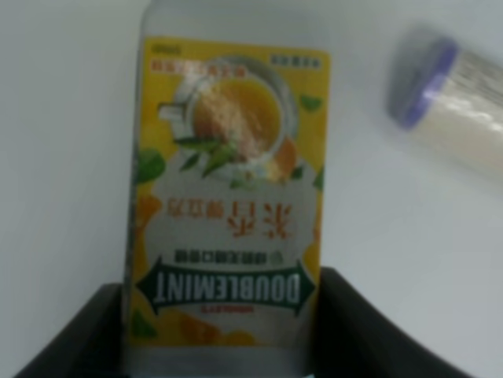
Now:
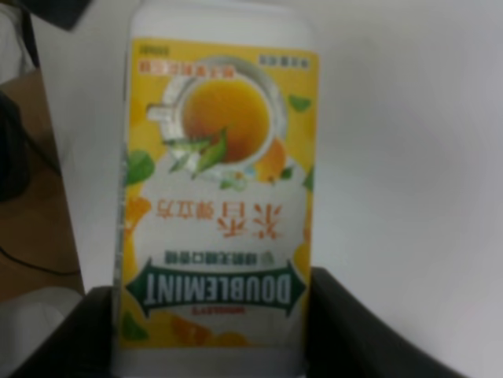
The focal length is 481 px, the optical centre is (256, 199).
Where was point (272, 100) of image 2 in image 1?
moved
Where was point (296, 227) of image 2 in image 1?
moved
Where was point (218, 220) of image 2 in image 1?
moved
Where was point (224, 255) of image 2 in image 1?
moved
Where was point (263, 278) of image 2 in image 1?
moved
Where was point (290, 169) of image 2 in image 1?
moved
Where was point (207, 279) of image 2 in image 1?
moved
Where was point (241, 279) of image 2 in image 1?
moved
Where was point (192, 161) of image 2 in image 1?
moved
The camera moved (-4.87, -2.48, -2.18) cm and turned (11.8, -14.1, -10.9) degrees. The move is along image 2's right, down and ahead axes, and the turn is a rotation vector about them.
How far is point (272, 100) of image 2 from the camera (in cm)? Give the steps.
In image 1: it moved, so can't triangulate
Depth by eye ≈ 10.6 cm
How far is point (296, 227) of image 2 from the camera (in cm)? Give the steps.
In image 1: it moved, so can't triangulate
Depth by eye ≈ 10.6 cm
